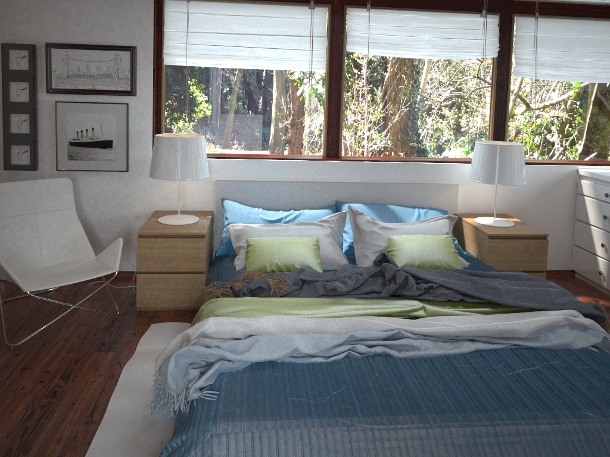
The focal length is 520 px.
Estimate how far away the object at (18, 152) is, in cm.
371.9
